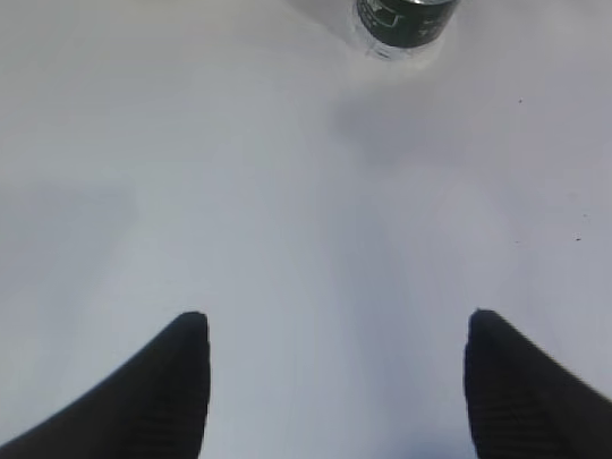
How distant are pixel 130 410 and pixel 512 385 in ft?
0.197

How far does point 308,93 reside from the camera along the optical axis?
14.34 inches

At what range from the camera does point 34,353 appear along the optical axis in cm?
33.9

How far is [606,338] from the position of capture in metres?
0.359

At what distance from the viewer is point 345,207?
35.8 centimetres

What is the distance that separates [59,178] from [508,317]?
294 mm

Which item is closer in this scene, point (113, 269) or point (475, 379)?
point (475, 379)

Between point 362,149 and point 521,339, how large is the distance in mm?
270

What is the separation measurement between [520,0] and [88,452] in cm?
40.1

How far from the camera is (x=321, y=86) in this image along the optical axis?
365 millimetres

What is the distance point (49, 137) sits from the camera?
0.352m

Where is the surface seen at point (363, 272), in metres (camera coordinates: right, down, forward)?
(0.036, 0.027, 0.354)

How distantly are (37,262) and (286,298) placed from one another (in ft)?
0.491

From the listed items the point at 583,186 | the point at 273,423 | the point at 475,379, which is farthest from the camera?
the point at 583,186

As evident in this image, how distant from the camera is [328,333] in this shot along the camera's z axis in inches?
13.75

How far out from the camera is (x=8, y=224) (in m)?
0.345

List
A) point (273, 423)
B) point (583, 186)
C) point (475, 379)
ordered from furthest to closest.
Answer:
point (583, 186) → point (273, 423) → point (475, 379)

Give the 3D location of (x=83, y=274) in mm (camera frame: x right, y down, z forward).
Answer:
(-134, 27, 345)

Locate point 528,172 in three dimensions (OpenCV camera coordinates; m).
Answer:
(0.149, -0.038, 0.368)

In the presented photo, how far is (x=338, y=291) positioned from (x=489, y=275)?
0.324ft

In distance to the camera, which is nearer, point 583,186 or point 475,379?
point 475,379

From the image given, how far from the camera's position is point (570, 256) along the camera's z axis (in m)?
0.364
